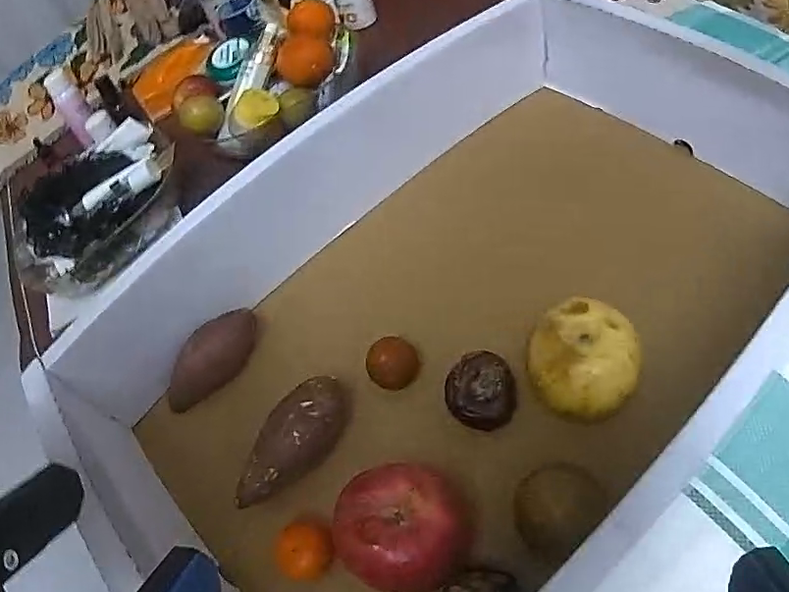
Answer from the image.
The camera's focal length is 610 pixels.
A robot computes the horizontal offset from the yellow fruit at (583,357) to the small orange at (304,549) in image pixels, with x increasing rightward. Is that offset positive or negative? negative
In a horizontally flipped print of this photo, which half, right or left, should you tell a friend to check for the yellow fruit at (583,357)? left
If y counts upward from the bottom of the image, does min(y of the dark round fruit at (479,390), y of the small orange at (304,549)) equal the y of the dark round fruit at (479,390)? no
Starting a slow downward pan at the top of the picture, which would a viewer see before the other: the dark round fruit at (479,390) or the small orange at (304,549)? the dark round fruit
